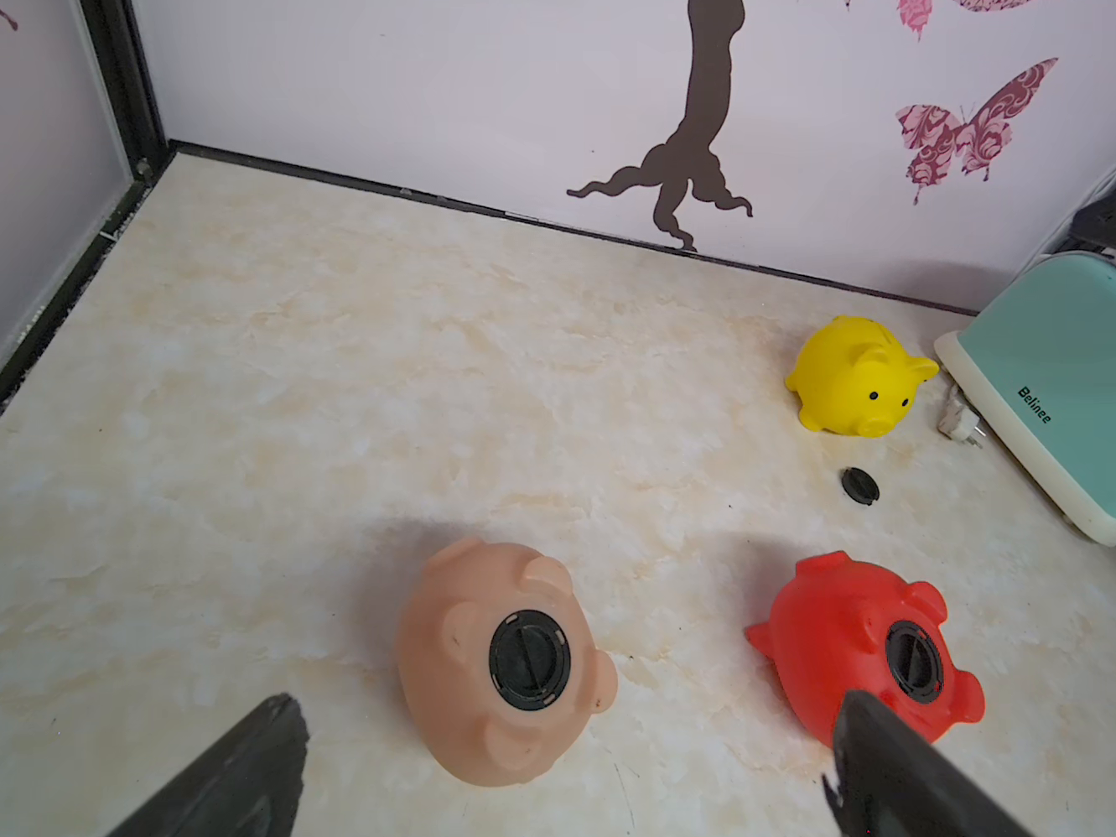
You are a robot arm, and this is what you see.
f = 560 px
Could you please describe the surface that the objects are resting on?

They are resting on a pale cream surface with a marble-like pattern.

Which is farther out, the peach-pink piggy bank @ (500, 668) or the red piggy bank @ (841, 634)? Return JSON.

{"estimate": "red piggy bank"}

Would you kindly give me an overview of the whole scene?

Several pig-shaped banks in different colours are spread over a light, marbled surface, along with a loose black cap and a white plug. A mint-green and white item stands at the right edge, and the pale wall behind is decorated with a brown tree trunk and pink butterflies. Two dark gripper fingers show at the bottom of the view.

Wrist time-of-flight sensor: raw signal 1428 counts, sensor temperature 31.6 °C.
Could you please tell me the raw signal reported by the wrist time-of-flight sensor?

The reported raw signal is 1428 counts.

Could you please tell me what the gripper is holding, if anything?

The gripper does not appear to be holding anything, as its jaws are open and apart.

